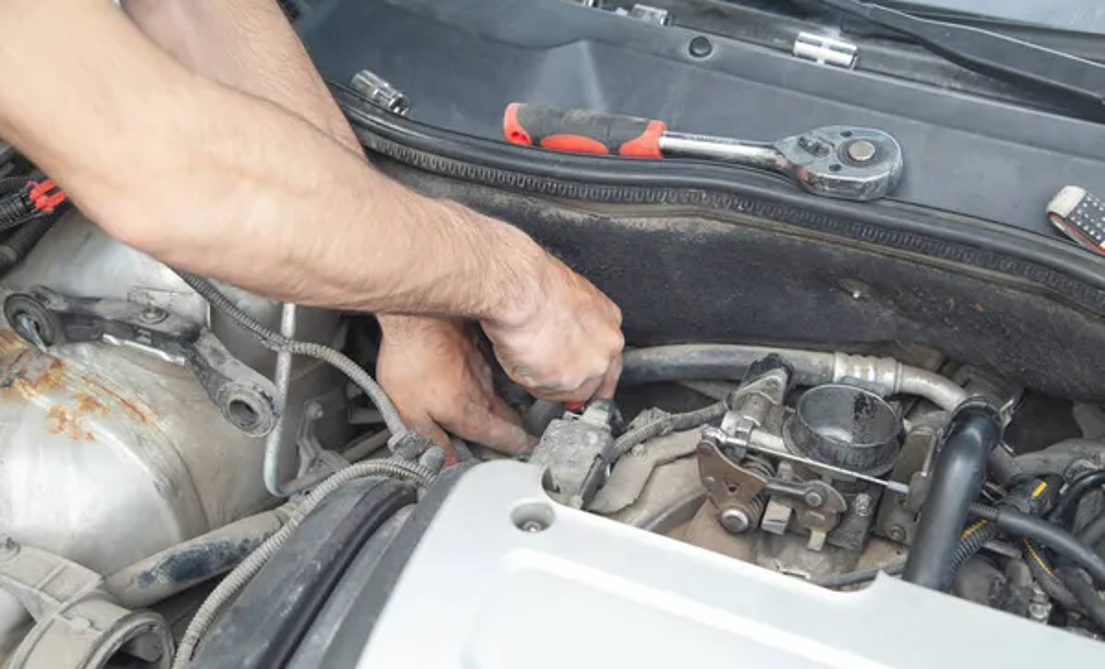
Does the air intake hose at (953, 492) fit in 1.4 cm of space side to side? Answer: no
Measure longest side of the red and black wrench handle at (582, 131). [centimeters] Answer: around 10 cm
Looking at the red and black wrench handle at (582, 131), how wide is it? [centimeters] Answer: around 3 cm
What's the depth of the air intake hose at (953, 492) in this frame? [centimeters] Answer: around 89 cm
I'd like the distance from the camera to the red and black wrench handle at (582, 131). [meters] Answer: around 1.04 m
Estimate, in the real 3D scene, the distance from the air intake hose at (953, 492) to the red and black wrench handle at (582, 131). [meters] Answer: around 0.34 m
